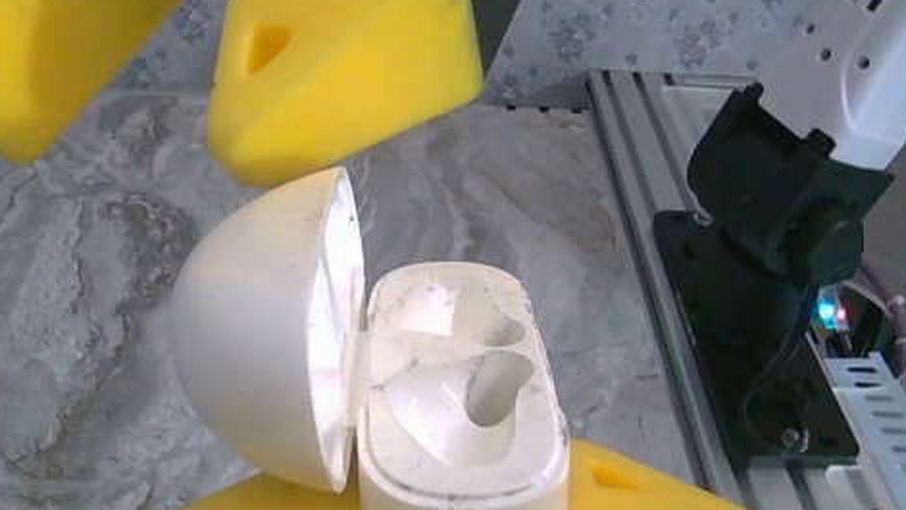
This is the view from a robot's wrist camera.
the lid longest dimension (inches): 1.1
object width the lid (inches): 0.7
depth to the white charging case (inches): 2.6
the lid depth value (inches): 2.6
